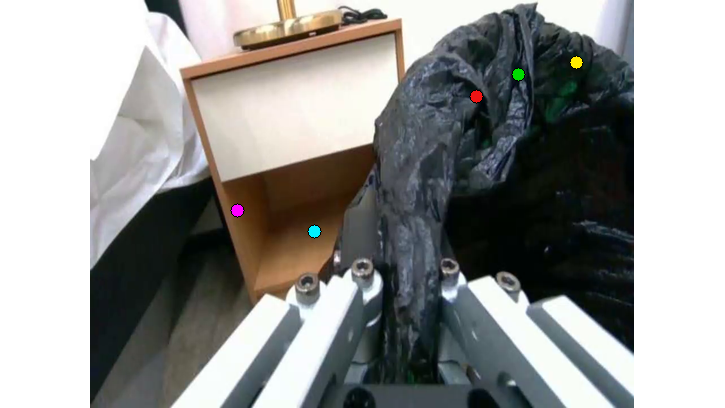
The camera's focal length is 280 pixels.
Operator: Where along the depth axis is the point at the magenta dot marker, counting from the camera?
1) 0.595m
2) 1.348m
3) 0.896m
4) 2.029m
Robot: 1
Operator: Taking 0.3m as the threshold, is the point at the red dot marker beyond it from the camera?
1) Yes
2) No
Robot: 2
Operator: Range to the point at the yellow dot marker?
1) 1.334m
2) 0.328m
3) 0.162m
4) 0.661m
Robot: 3
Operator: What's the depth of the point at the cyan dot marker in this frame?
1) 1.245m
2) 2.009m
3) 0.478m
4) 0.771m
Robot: 4
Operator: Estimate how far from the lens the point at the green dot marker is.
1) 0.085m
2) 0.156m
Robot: 2
